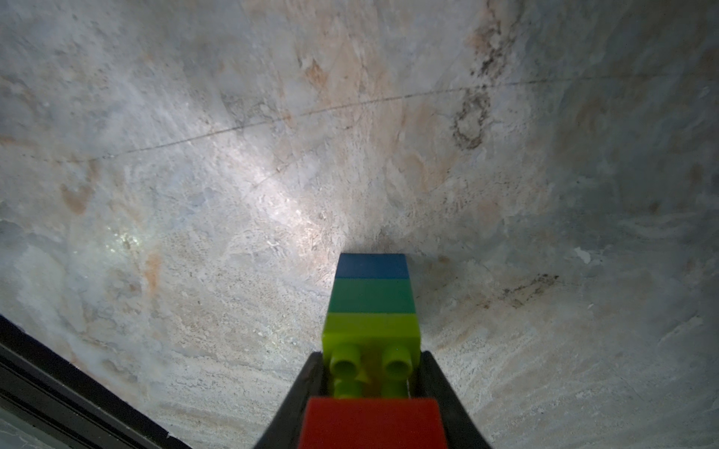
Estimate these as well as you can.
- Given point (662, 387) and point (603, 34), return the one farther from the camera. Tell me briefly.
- It would be point (662, 387).
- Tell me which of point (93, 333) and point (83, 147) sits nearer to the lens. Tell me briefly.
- That's point (83, 147).
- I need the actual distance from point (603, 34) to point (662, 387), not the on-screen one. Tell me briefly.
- Looks like 20.6 cm.
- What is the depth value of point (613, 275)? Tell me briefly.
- 12.8 cm, roughly.
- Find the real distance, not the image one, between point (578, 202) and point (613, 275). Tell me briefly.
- The distance is about 4.9 cm.
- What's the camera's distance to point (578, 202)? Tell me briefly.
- Approximately 11.2 cm.
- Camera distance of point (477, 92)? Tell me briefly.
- 9.4 cm or so.
